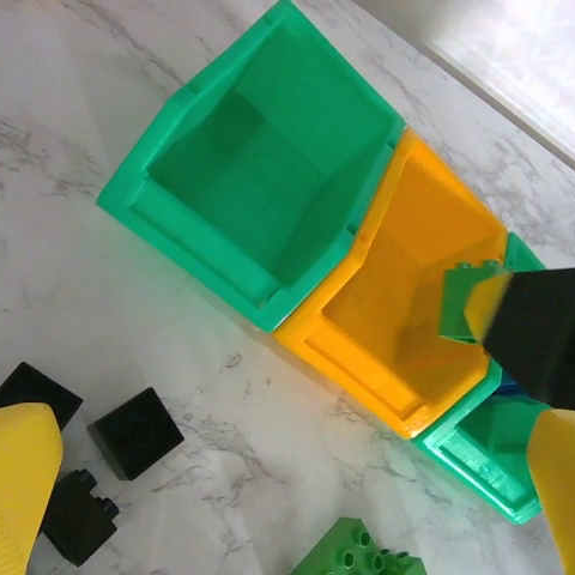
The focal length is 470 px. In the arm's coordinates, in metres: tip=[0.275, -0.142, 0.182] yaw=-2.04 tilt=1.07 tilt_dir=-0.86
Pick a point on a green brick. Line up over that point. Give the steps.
Green brick: at (357, 554)
Going straight down, the gripper lands at: (88, 465)
Error right in the image ≈ 0.151 m
Error up in the image ≈ -0.041 m
Image right, in the arm's axes = (cos(yaw), sin(yaw)) = (cos(-2.04), sin(-2.04)) = (-0.452, -0.892)
Image up, in the arm's axes = (-sin(yaw), cos(yaw)) = (0.892, -0.452)
Move = error right · image right + error up · image up = 0.151 · (-0.452, -0.892) + (-0.041) · (0.892, -0.452) = (-0.105, -0.116) m
New position = tip + move = (0.275, -0.142) + (-0.105, -0.116) = (0.170, -0.258) m
Distance to move = √((-0.105)² + (-0.116)²) = 0.156 m
Already lined up (within 0.02 m)? 0.156 ≥ 0.02, so no
